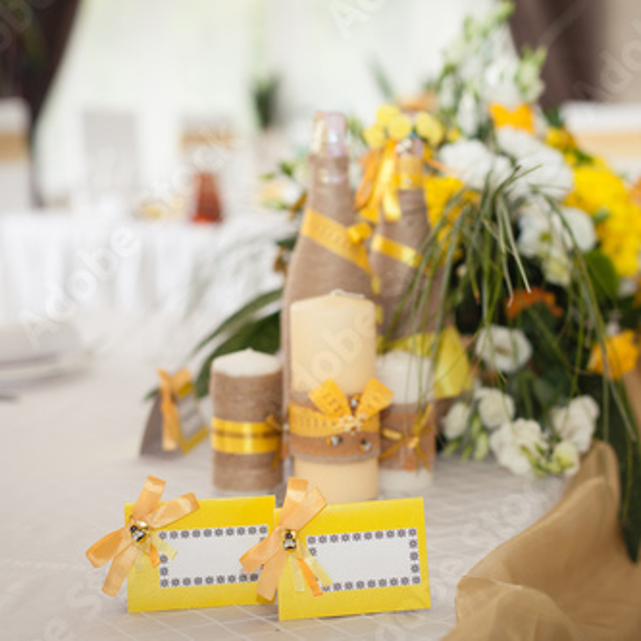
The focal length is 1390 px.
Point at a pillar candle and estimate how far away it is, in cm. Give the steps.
Position in the image: (347, 366)
Edges: (330, 295), (337, 501)
Size in the image = √((337 − 330)² + (501 − 295)²) = 206 px
True size ≈ 16.0 cm
Depth = focal length × true size ÷ size in the image = 1390 × 16.0 ÷ 206 = 108.0 cm
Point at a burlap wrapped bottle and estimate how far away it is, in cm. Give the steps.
Position in the image: (405, 328)
Edges: (405, 147), (409, 489)
Size in the image = √((409 − 405)² + (489 − 147)²) = 342 px
True size ≈ 29.2 cm
Depth = focal length × true size ÷ size in the image = 1390 × 29.2 ÷ 342 = 118.7 cm
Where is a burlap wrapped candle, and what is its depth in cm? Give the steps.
Position in the image: (407, 424)
Edges: (407, 353), (407, 493)
Size in the image = 493 − 353 = 140 px
True size ≈ 11.4 cm
Depth = focal length × true size ÷ size in the image = 1390 × 11.4 ÷ 140 = 113.2 cm
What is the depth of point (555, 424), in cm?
122.6
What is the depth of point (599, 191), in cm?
135.2
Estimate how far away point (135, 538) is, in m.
0.973
